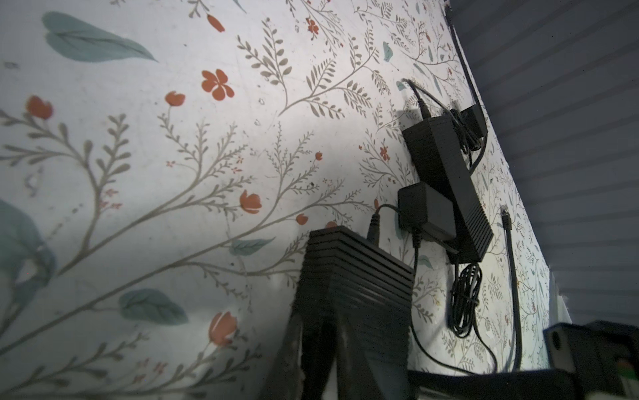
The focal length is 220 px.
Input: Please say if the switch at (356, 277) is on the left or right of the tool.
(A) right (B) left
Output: A
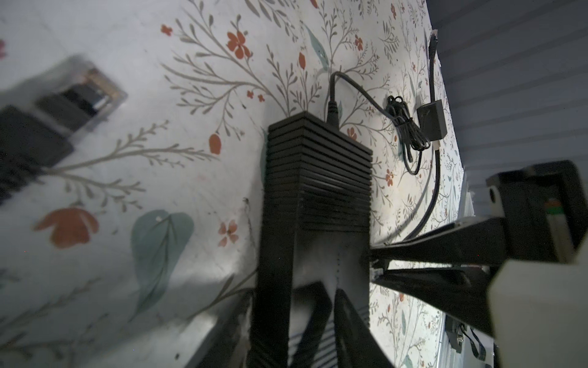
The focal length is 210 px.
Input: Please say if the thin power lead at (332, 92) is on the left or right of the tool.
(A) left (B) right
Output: B
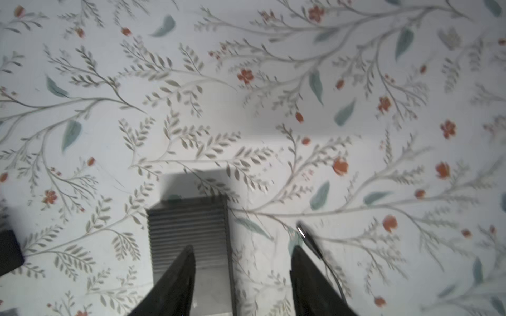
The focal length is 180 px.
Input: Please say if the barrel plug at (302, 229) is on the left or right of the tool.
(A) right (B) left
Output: A
